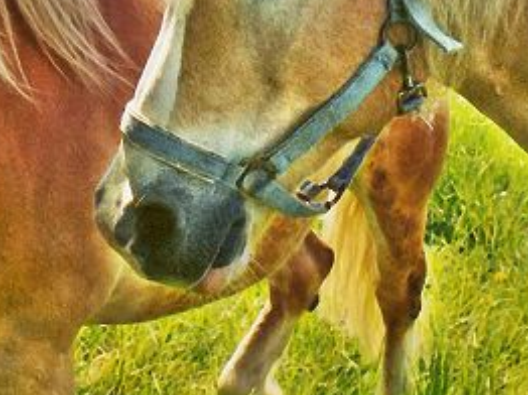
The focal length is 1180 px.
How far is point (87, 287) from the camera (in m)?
1.506
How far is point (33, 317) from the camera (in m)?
1.463
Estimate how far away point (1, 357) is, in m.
1.453
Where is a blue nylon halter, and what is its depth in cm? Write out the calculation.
Position in the image: (325, 113)
Endpoints: (208, 182), (430, 17)
Size in the image = sqrt((430 - 208)**2 + (182 - 17)**2) = 277 px
Actual size ~ 28.0 cm
Distance from the camera = focal length * actual size / size in the image = 1180 * 28.0 / 277 = 119.3 cm
